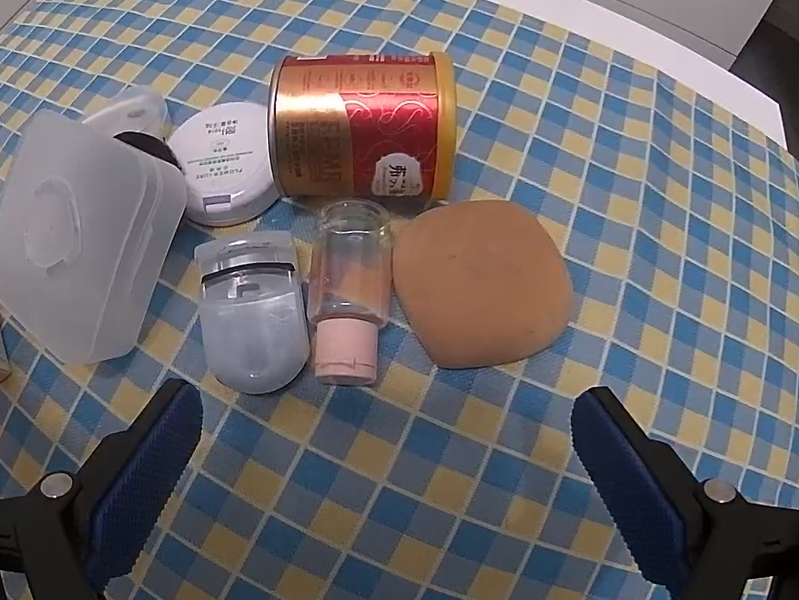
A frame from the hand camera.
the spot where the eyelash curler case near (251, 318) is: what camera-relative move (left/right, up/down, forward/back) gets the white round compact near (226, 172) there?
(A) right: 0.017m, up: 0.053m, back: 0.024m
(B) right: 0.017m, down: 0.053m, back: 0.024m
(B)
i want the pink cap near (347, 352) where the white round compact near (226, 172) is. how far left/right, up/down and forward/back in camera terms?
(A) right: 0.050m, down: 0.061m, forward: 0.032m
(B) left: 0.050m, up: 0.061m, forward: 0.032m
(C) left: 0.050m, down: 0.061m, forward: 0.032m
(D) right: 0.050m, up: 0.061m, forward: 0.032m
(B)
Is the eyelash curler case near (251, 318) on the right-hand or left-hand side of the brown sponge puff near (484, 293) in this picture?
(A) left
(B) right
(A)
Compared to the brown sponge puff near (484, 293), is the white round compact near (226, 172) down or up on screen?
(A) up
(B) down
(A)
